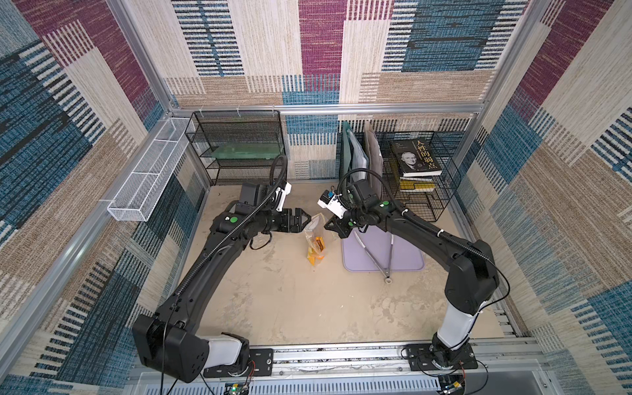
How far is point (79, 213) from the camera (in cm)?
59.3
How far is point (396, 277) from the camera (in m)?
0.91
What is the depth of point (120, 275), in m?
0.72
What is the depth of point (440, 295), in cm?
88.0
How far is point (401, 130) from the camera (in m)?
1.07
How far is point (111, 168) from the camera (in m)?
0.69
